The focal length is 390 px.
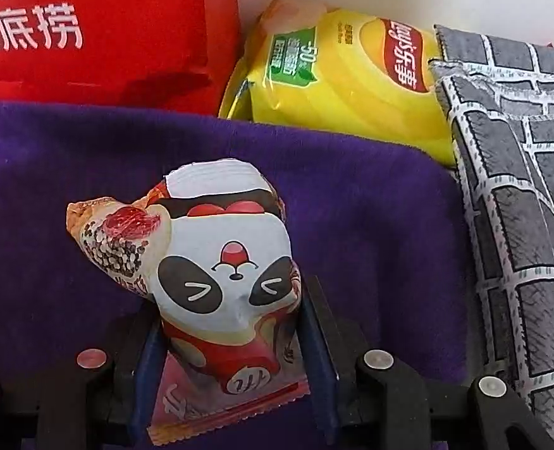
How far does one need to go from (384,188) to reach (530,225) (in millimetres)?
76

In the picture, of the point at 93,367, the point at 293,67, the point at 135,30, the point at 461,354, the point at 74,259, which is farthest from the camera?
the point at 293,67

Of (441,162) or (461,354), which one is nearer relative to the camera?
(461,354)

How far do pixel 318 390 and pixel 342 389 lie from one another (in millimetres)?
11

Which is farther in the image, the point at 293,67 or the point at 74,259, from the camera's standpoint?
the point at 293,67

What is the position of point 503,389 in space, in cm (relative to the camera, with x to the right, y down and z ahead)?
(5.1, 3.7, 7.0)

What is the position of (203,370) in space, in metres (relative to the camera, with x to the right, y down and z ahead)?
(-0.019, 0.039, 0.098)

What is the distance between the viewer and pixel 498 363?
0.511 feet

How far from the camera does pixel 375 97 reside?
208mm

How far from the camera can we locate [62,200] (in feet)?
0.655

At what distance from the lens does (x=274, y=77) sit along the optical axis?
20.4 centimetres

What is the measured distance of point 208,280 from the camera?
0.089 meters

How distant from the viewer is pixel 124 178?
0.206 metres

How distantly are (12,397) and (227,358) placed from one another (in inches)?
2.10

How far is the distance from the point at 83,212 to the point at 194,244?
0.038 m

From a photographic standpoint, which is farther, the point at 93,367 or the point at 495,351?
the point at 495,351

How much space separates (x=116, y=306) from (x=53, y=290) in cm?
3.7

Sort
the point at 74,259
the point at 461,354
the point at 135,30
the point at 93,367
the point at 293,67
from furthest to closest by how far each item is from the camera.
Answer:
1. the point at 293,67
2. the point at 74,259
3. the point at 135,30
4. the point at 461,354
5. the point at 93,367

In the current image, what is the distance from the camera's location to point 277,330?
0.330ft

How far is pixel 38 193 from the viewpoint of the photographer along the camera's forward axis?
0.659ft

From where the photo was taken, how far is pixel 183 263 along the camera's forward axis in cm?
8.9

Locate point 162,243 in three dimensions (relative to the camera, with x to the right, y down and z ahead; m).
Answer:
(-0.027, 0.005, 0.091)

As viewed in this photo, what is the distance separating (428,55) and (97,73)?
20.4 centimetres
